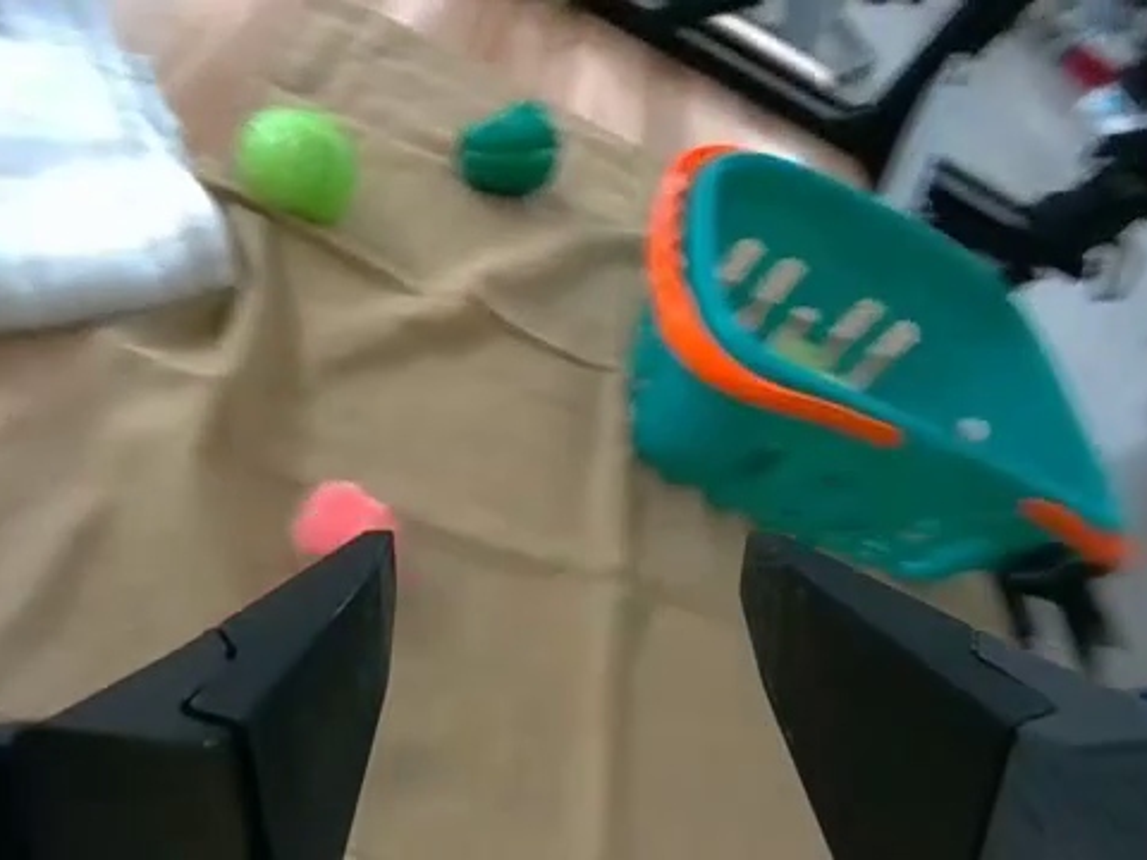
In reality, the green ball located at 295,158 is 5.1 cm wide.
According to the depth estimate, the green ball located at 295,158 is 32.3 cm from the camera.
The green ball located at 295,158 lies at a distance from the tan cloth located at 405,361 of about 9.6 cm.
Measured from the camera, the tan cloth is 32.8 cm away.
